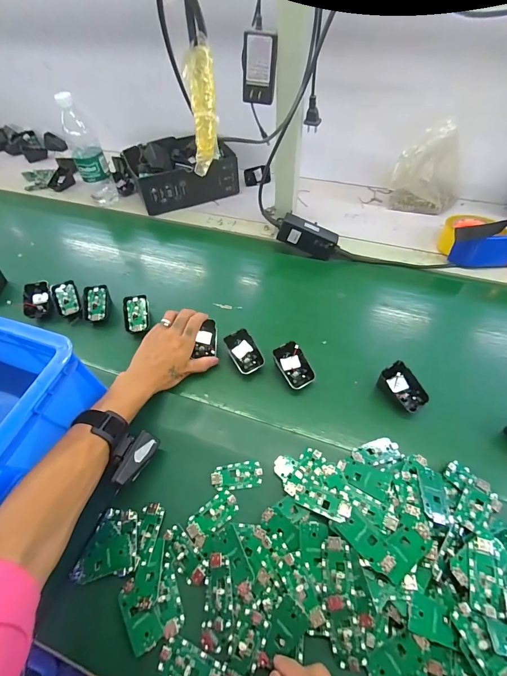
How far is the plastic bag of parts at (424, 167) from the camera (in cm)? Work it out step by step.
Edge pixels: (438, 123), (438, 214)
Actual span ≈ 19.6 cm
Span in pixels = 214 − 123 = 91 px
Focal length ≈ 320 px
Depth = focal length × actual span / span in pixels = 320 × 19.6 / 91 = 68.9 cm
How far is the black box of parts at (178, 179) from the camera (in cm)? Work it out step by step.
Edge pixels: (134, 183), (237, 157)
Actual span ≈ 26.5 cm
Span in pixels = √((237 − 134)² + (183 − 157)²) = 106 px
Depth = focal length × actual span / span in pixels = 320 × 26.5 / 106 = 80.0 cm
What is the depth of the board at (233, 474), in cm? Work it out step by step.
Edge pixels: (210, 481), (262, 472)
Actual span ≈ 6.8 cm
Span in pixels = √((262 − 210)² + (481 − 472)²) = 53 px
Depth = focal length × actual span / span in pixels = 320 × 6.8 / 53 = 41.1 cm
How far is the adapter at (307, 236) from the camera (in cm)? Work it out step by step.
Edge pixels: (281, 224), (334, 250)
Actual span ≈ 11.8 cm
Span in pixels = √((334 − 281)² + (250 − 224)²) = 59 px
Depth = focal length × actual span / span in pixels = 320 × 11.8 / 59 = 64.0 cm
